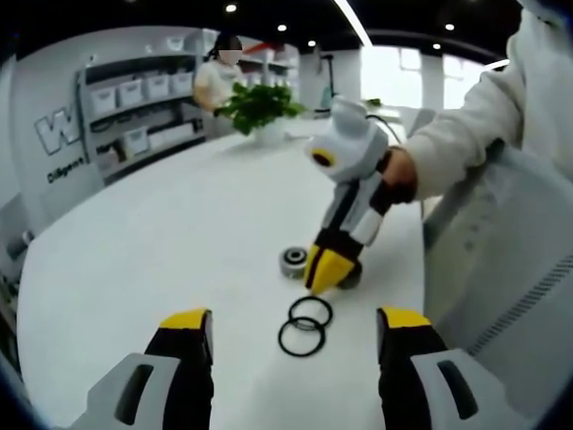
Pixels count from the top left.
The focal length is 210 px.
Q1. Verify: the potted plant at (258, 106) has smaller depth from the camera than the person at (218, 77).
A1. yes

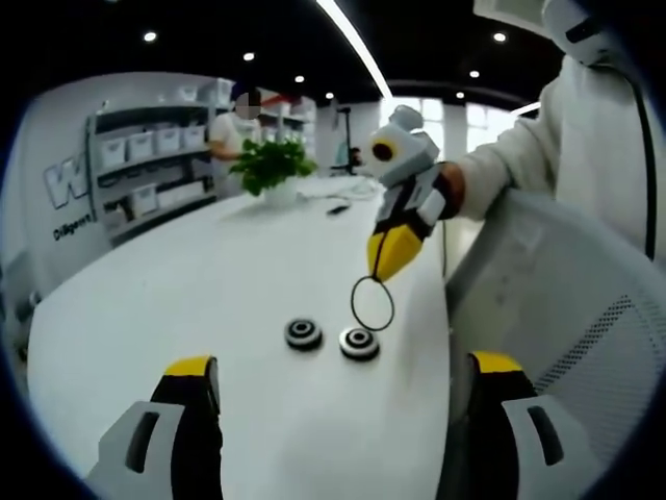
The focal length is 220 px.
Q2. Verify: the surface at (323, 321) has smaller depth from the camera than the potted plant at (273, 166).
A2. yes

